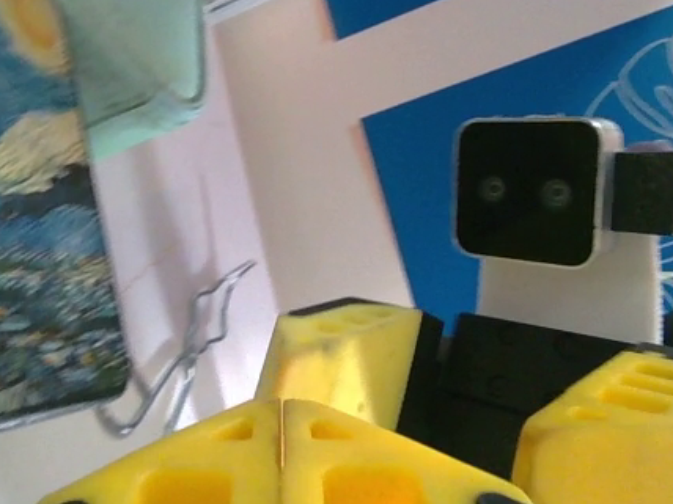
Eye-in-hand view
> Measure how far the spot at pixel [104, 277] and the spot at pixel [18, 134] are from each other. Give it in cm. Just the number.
6.3
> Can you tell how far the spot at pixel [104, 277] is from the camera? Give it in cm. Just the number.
23.7
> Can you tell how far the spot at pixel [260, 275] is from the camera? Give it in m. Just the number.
0.632
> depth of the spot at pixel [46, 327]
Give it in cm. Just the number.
19.7
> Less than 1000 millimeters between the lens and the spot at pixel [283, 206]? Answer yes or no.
Yes.
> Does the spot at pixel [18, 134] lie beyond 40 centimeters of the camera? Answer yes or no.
No.
